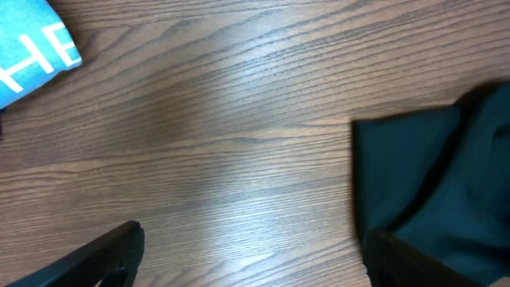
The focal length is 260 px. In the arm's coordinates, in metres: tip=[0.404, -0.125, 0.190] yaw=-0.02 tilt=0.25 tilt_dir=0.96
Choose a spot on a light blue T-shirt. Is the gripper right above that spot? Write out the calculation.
Light blue T-shirt: at (40, 54)
Where the gripper would land: (229, 131)
Error right in the picture ≈ -0.140 m
Error up in the picture ≈ 0.071 m
Picture right, in the arm's axes = (cos(yaw), sin(yaw)) = (cos(-0.02), sin(-0.02)) = (1.000, -0.020)
Picture up, in the arm's axes = (-sin(yaw), cos(yaw)) = (0.020, 1.000)
Move = error right × picture right + error up × picture up = -0.140 × (1.000, -0.020) + 0.071 × (0.020, 1.000) = (-0.139, 0.074) m
Goal = tip + move = (0.404, -0.125) + (-0.139, 0.074) = (0.265, -0.051) m
Distance to move = √((-0.139)² + 0.074²) = 0.157 m
Lined up (within 0.02 m)? 0.157 ≥ 0.02, so no
